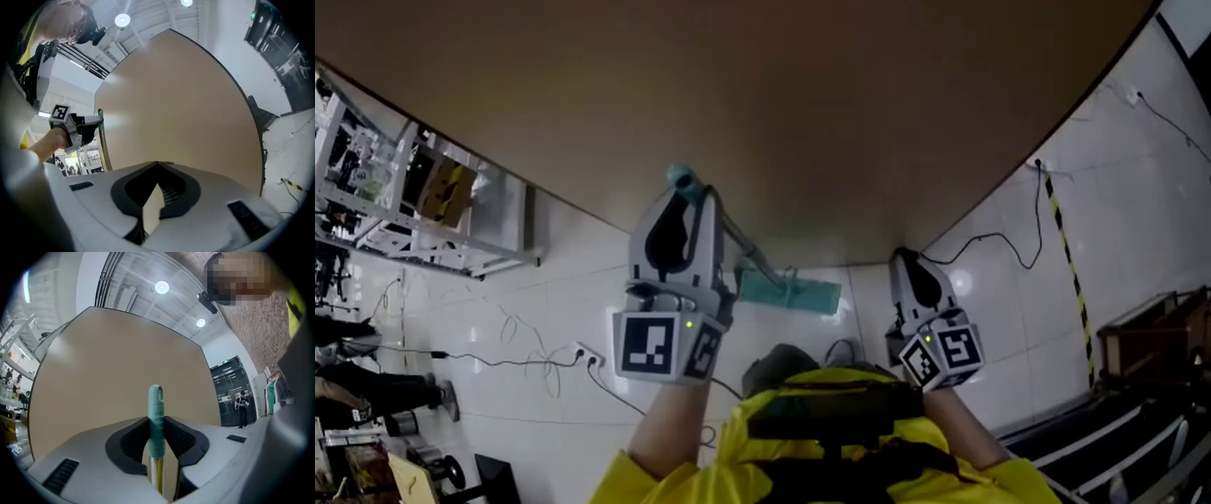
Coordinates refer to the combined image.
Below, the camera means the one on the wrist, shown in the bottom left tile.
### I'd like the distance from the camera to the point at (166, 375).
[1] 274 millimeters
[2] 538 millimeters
[1]

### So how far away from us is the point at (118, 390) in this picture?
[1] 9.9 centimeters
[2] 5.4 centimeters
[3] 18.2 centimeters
[3]

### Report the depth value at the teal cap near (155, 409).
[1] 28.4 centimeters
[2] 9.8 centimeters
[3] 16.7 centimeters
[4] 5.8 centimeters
[2]

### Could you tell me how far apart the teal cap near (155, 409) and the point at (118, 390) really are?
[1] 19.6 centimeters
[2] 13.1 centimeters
[2]

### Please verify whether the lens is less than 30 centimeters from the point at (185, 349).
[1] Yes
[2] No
[2]

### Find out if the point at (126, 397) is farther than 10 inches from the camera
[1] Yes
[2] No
[2]

